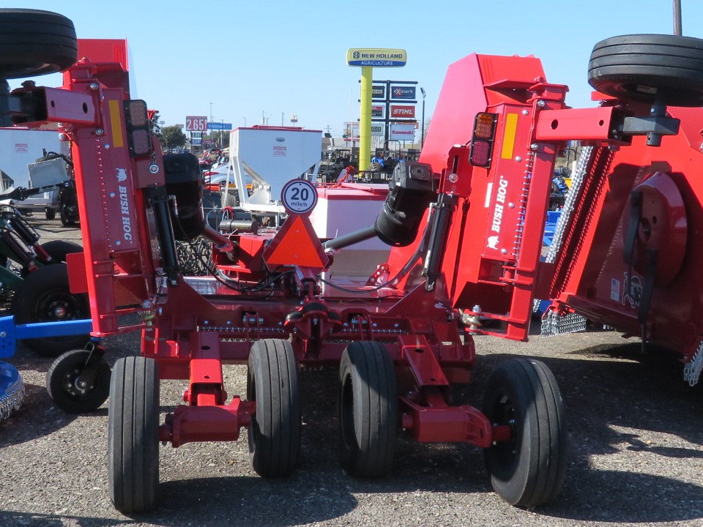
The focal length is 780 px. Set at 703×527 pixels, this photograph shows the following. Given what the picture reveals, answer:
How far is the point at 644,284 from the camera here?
5.52 meters

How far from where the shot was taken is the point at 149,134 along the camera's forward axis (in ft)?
15.5

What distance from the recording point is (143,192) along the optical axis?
4799 mm

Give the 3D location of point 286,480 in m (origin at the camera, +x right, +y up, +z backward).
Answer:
(-0.34, -1.13, -4.07)

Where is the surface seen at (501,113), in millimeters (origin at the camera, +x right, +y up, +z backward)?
(882, 882, -4651)

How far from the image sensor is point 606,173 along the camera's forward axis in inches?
240

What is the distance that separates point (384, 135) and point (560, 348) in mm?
33409

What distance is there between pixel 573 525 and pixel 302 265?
7.98 ft

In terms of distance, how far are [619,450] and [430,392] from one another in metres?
1.43

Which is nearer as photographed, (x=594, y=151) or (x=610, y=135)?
(x=610, y=135)

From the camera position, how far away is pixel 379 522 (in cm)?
365

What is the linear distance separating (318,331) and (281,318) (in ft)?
1.56

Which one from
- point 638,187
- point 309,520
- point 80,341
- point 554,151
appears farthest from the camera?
point 80,341

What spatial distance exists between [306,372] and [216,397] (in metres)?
2.32

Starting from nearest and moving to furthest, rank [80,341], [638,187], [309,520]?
[309,520]
[638,187]
[80,341]

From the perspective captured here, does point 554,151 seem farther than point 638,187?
No

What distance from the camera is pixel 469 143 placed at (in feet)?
16.6

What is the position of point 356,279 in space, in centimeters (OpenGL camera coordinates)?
(5, -16, -741)

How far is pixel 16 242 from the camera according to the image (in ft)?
23.9

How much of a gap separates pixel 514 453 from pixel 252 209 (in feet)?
27.7

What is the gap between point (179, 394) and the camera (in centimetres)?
571

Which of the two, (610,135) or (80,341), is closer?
(610,135)

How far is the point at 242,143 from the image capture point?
469 inches
